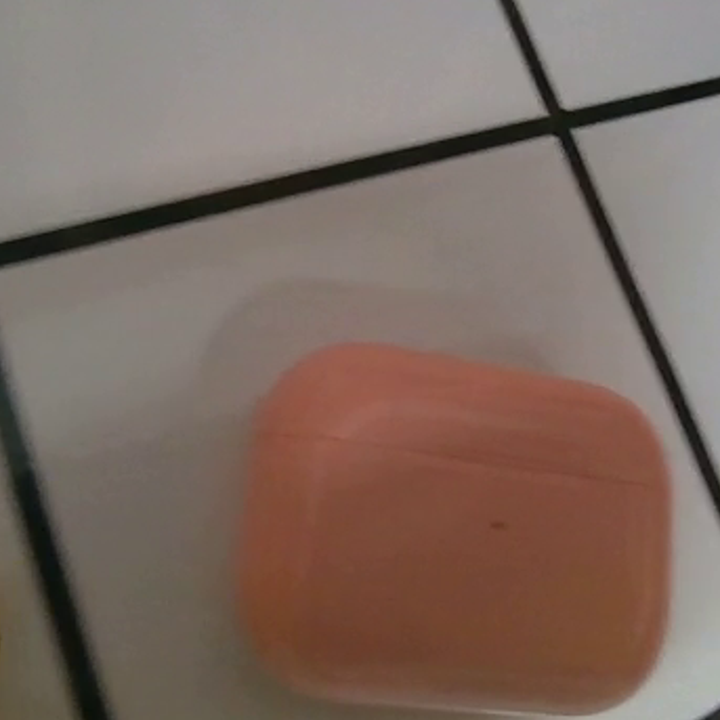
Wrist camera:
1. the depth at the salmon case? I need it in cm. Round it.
10 cm
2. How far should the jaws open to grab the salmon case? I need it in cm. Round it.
6 cm
